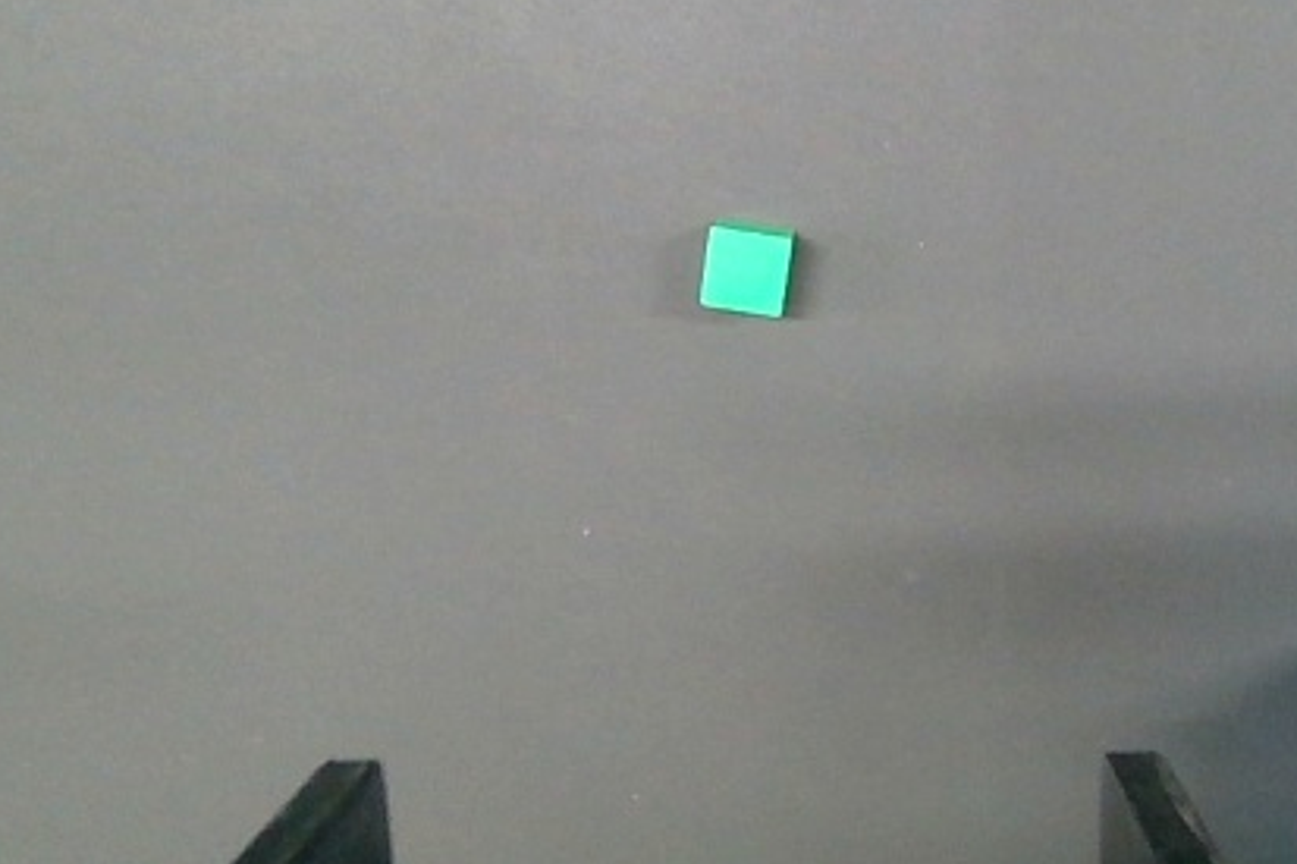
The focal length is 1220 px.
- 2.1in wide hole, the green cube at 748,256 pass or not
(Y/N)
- Y.
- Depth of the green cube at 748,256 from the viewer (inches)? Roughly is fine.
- Approx. 21in.
